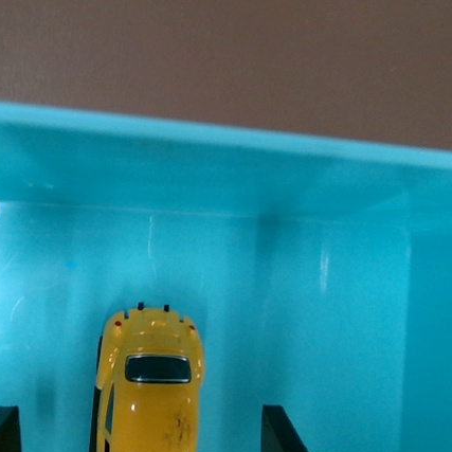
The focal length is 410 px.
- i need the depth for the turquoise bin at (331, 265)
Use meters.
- Around 0.206 m
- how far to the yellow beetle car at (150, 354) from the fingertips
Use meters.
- Around 0.026 m
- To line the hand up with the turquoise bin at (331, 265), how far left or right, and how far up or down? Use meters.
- 0.093 m to the right / 0.055 m up
